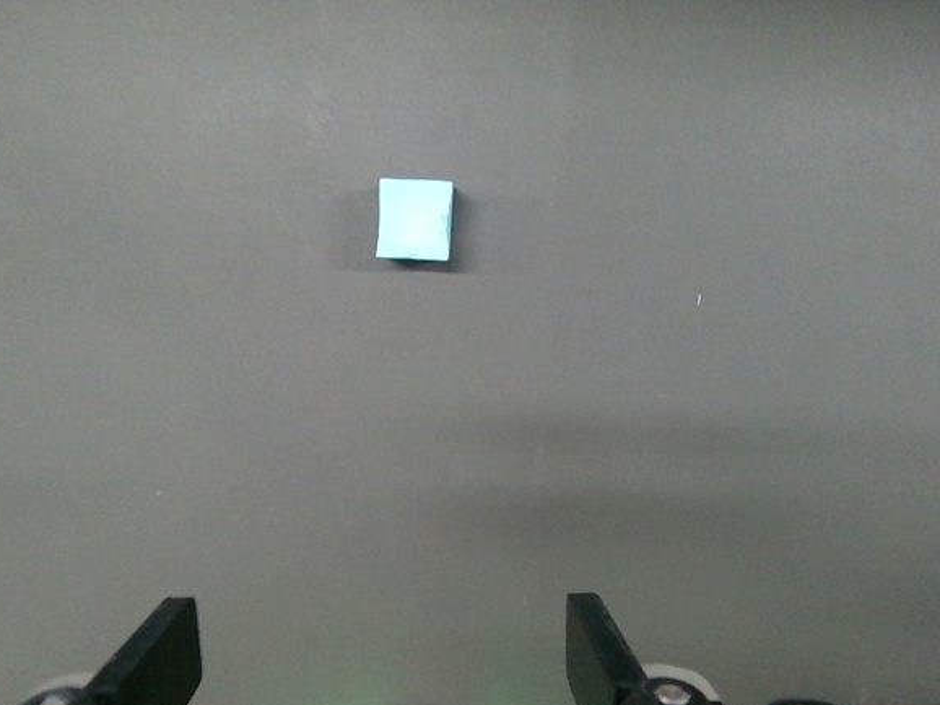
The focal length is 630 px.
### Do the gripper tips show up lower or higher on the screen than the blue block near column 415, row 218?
lower

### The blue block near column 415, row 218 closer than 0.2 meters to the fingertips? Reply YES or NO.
NO

